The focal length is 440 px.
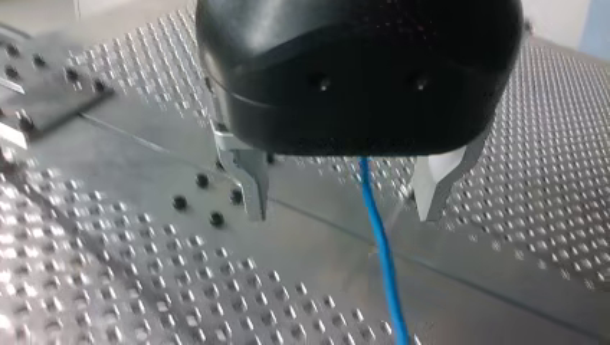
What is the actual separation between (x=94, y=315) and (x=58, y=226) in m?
0.07

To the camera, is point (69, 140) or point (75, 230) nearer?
point (75, 230)

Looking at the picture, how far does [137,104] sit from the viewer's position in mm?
403

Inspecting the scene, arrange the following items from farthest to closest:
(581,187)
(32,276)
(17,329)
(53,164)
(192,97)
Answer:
(581,187) > (192,97) > (53,164) > (32,276) > (17,329)

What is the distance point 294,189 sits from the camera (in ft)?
1.20

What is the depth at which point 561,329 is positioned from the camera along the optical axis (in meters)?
0.32

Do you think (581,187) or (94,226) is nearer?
(94,226)

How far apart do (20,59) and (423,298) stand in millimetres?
419

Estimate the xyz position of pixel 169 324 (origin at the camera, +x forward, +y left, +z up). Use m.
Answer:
(0.251, 0.080, -0.081)

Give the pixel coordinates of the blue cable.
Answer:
(381,252)

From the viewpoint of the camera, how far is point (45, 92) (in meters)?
0.38

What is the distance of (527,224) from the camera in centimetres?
40.0

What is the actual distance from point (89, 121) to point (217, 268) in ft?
0.62

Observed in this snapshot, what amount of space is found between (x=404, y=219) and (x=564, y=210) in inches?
7.12

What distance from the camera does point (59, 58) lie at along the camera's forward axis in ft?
1.42

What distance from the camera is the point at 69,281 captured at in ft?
0.84

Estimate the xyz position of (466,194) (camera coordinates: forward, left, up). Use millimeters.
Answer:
(414, -149, -12)

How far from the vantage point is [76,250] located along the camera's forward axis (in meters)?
0.27
